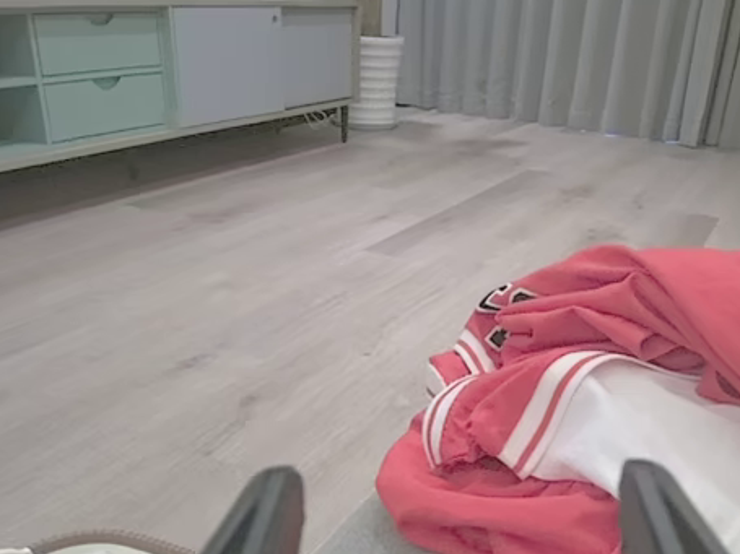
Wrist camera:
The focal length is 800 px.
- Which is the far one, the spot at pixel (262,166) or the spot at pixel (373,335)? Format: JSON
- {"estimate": "spot at pixel (262,166)"}
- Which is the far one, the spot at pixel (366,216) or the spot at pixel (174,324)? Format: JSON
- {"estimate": "spot at pixel (366,216)"}
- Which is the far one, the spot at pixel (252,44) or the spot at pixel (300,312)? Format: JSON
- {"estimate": "spot at pixel (252,44)"}
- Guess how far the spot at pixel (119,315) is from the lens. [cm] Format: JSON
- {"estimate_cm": 155}
